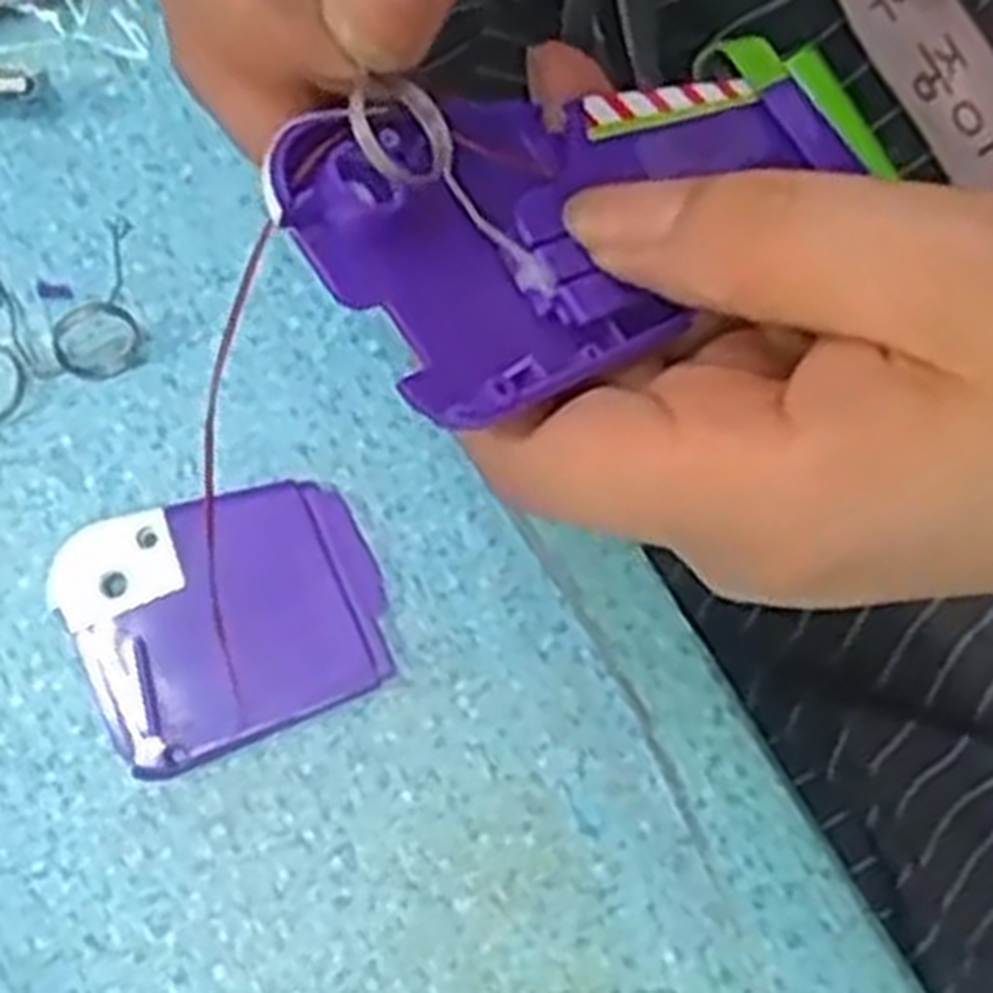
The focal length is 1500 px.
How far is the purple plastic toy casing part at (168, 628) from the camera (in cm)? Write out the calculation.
Endpoints: (83, 670), (368, 546)
Actual span ~ 6.3 cm
Apparent span = sqrt((368 - 83)**2 + (670 - 546)**2) = 311 px
Distance from the camera = focal length * actual span / apparent span = 1500 * 6.3 / 311 = 30.4 cm
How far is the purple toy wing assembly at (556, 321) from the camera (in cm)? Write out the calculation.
Endpoints: (337, 302), (823, 59)
Actual span ~ 8.8 cm
Apparent span = sqrt((823 - 337)**2 + (302 - 59)**2) = 543 px
Distance from the camera = focal length * actual span / apparent span = 1500 * 8.8 / 543 = 24.3 cm
